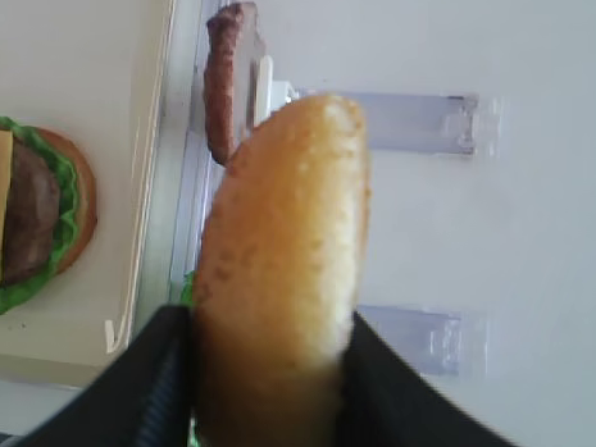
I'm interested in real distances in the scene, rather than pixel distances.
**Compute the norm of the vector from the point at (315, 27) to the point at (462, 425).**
As the crow flies, the point at (315, 27) to the point at (462, 425) is 337 millimeters.

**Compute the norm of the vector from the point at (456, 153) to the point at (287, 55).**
As the crow flies, the point at (456, 153) to the point at (287, 55) is 117 millimeters.

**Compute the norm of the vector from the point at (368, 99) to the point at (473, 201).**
As the crow flies, the point at (368, 99) to the point at (473, 201) is 85 millimeters.

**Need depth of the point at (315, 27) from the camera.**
The point at (315, 27) appears at a camera distance of 383 millimeters.

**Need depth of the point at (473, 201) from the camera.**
The distance from the camera to the point at (473, 201) is 364 millimeters.

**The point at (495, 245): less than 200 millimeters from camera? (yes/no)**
No.

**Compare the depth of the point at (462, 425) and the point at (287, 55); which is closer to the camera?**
The nearer to the camera, of the point at (462, 425) and the point at (287, 55), is the point at (462, 425).

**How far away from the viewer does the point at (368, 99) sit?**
Looking through the camera, the point at (368, 99) is about 375 millimeters away.

